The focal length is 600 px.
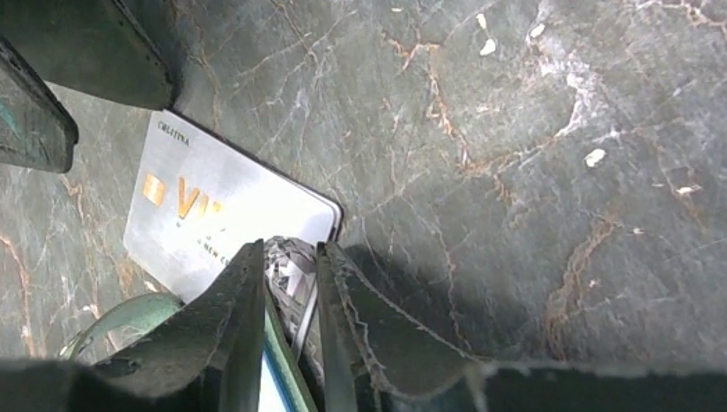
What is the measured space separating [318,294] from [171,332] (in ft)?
0.220

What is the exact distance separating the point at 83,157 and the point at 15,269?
3.29 inches

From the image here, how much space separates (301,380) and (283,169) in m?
0.056

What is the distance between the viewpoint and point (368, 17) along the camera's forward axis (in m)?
0.145

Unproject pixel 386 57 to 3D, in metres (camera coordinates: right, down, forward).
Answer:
(0.005, -0.035, 0.143)

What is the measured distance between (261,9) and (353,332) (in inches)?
4.36

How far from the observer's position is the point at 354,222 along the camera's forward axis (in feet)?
0.492

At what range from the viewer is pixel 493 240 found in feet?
0.424

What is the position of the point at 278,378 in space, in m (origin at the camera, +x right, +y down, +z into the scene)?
(-0.023, 0.045, 0.159)

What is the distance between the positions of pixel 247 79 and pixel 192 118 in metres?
0.028

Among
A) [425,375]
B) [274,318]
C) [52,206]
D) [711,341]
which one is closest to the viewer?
[425,375]

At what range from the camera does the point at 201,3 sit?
0.598 ft

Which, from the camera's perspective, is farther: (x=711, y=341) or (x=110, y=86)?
(x=110, y=86)

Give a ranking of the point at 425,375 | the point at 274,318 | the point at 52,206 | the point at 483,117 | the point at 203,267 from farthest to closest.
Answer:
the point at 52,206, the point at 203,267, the point at 274,318, the point at 483,117, the point at 425,375

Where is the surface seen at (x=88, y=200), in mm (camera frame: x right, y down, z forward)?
(-109, -2, 227)

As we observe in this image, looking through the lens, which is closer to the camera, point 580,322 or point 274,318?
point 580,322

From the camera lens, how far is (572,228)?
12.0 centimetres

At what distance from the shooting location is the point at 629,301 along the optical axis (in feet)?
0.375

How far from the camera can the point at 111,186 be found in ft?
0.708

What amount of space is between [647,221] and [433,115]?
48 millimetres

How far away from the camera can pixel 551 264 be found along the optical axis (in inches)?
4.81

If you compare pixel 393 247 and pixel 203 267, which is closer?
pixel 393 247

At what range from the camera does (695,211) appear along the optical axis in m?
0.108
